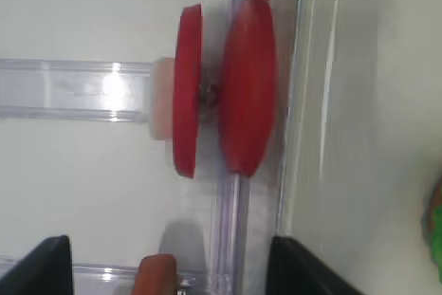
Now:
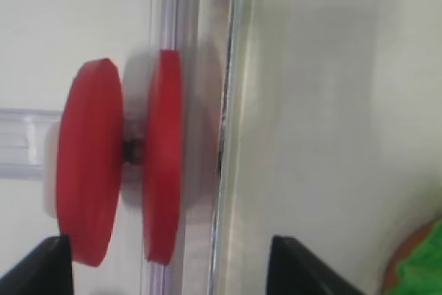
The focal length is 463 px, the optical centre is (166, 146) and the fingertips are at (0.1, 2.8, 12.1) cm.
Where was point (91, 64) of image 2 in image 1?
[192, 8]
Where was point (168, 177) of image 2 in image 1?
[261, 102]
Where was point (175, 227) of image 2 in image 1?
[265, 138]
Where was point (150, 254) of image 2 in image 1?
[239, 166]
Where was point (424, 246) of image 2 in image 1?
out of view
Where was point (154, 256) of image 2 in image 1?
[242, 168]
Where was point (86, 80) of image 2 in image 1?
[192, 19]
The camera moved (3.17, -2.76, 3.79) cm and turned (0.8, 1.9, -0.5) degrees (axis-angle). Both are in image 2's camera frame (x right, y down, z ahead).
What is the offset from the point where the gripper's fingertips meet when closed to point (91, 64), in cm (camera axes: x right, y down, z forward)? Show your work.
In image 1: (192, 8)
Lens distortion: small
Without the rotation = (192, 8) rotated by (-0.8, -1.9, 0.5) degrees = (178, 15)
Parallax in x = 178 - 91 = 87 px
Pixels from centre = 178 - 166 = 12 px
Depth = (focal length · move right - pixels from centre · move ahead) / parallax = (463 · 3.17 - 12 · 3.79) / 87 = (1467.71 - 45.48) / 87 = 1422.23 / 87 = 16.3 cm
Right of the camera = (x - centre x) · depth / focal length = (91 - 166) · 16.3 / 463 = -2.6 cm
Down from the camera = (y - centre y) · depth / focal length = (64 - 146) · 16.3 / 463 = -2.9 cm
Offset = (right, down, depth) - fingertips = (-2.6, -2.9, 16.3) - (0.1, 2.8, 12.1) = (-2.7, -5.7, 4.2) cm
Would the fingertips close on that exact spot? no
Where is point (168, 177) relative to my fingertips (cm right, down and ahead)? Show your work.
In image 1: (261, 102)
Lens distortion: small
Without the rotation = (261, 102) rotated by (-0.8, -1.9, 0.5) degrees = (245, 110)
Parallax in x = 245 - 168 = 77 px
Pixels from centre = 245 - 166 = 79 px
Depth = (focal length · move right - pixels from centre · move ahead) / parallax = (463 · 3.17 - 79 · 3.79) / 77 = (1467.71 - 299.41) / 77 = 1168.3 / 77 = 15.2 cm
Right of the camera = (x - centre x) · depth / focal length = (168 - 166) · 15.2 / 463 = 0.1 cm
Down from the camera = (y - centre y) · depth / focal length = (177 - 146) · 15.2 / 463 = 1.0 cm
Offset = (right, down, depth) - fingertips = (0.1, 1.0, 15.2) - (0.1, 2.8, 12.1) = (0.0, -1.8, 3.1) cm
Would the fingertips close on that exact spot? no
